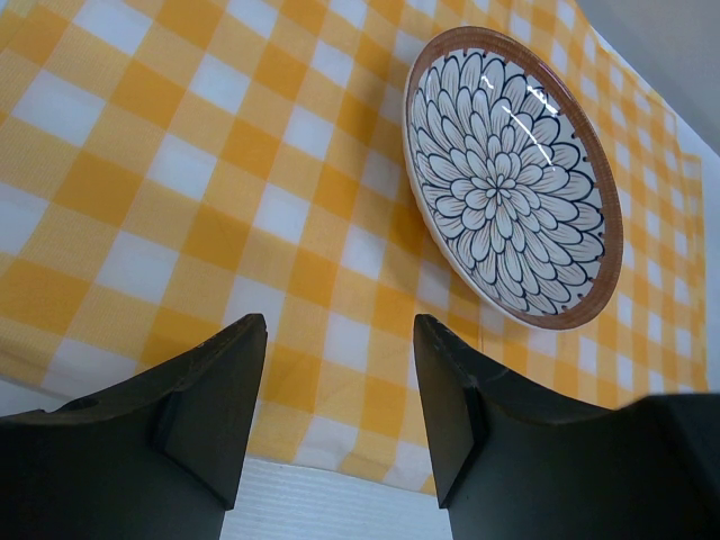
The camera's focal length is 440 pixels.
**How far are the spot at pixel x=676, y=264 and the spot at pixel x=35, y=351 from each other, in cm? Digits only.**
51.2

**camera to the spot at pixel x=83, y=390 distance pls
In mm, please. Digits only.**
150

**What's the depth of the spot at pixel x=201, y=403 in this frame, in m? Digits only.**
0.088

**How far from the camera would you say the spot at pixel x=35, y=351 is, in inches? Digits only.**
5.6

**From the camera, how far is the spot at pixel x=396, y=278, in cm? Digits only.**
24.5

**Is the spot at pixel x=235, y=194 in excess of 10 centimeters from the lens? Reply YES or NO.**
YES

